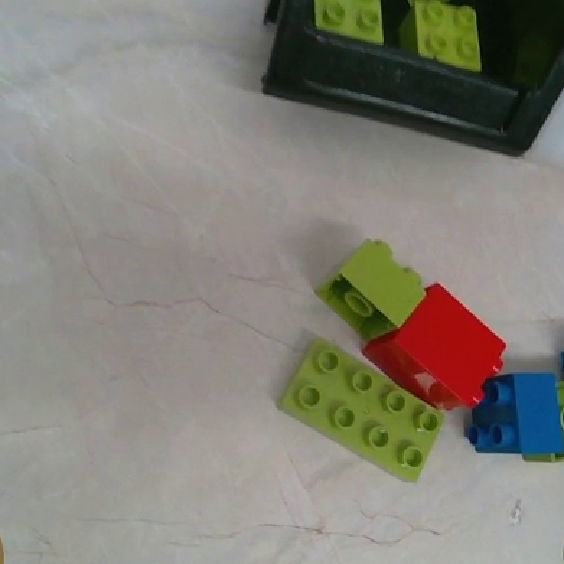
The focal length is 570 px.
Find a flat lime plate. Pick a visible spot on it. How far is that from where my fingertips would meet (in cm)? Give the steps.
Where the fingertips would meet: at (282, 534), depth ≈ 9.3 cm
Flat lime plate: at (361, 408), depth ≈ 22.5 cm
Forward = object depth − fingertip depth = 22.5 − 9.3 = 13.2 cm
Right of the fingertips ≈ 3.3 cm
Down from the fingertips ≈ 0.0 cm
Distance = √(forward² + right² + down²) = √(13.2² + 3.3² + 0.0²) = 13.6 cm
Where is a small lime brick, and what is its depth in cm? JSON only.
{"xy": [371, 283], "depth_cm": 21.4}
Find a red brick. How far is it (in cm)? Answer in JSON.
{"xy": [436, 345], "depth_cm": 21.5}
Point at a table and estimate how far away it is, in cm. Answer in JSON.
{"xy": [41, 261], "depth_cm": 21.7}
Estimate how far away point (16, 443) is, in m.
0.202
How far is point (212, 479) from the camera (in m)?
0.216
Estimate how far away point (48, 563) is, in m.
0.196
